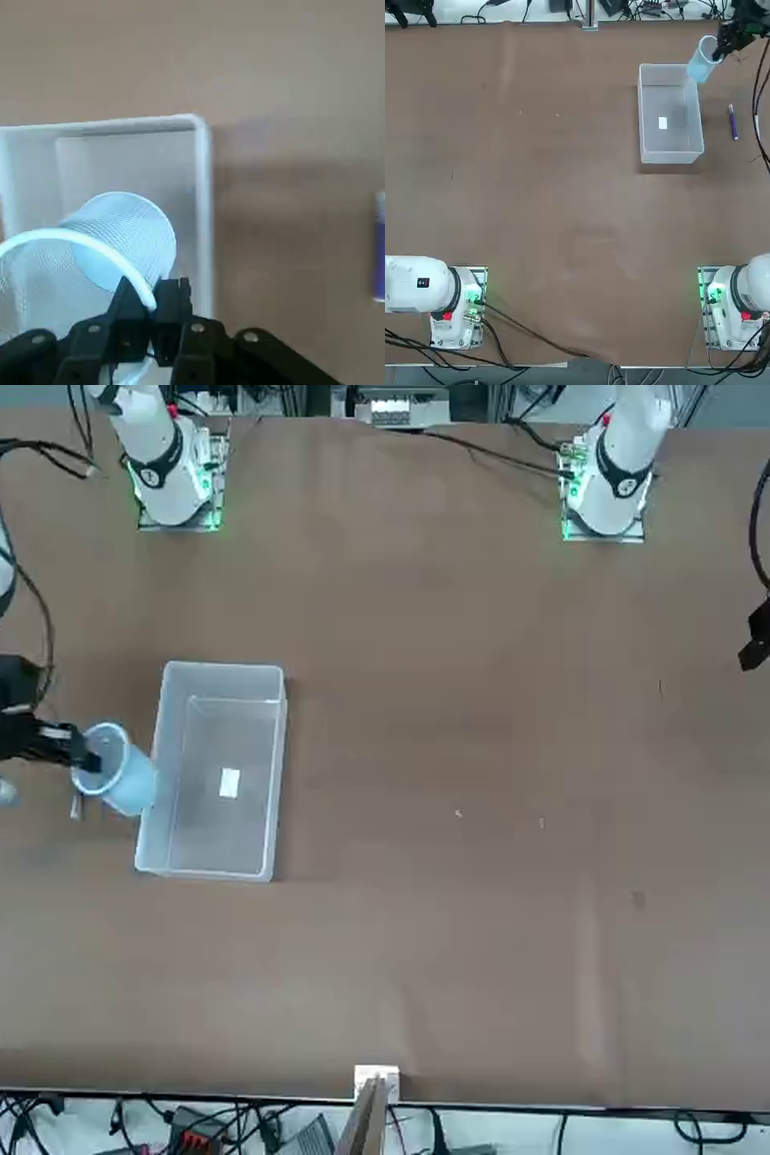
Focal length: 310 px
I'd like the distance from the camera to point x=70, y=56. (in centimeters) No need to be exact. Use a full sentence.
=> From where the picture was taken, point x=70, y=56 is about 40 centimetres away.
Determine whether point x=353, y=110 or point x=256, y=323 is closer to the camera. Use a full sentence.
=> Between point x=353, y=110 and point x=256, y=323, the one more in the foreground is point x=353, y=110.
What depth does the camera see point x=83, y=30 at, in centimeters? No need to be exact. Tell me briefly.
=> Along the camera's viewing axis, point x=83, y=30 is 39 centimetres out.
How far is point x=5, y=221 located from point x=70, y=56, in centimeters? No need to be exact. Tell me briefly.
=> Between point x=5, y=221 and point x=70, y=56, the distance is 23 centimetres.
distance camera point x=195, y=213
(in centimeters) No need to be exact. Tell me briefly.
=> The distance between the lens and point x=195, y=213 is 41 centimetres.
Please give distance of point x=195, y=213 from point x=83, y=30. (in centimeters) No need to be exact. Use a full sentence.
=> A straight line from point x=195, y=213 to point x=83, y=30 would be 28 centimetres long.
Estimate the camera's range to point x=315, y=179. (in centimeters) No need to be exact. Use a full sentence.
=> In this image, the depth of point x=315, y=179 is roughly 37 centimetres.
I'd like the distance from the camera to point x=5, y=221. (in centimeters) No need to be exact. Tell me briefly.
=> The depth at point x=5, y=221 is 36 centimetres.
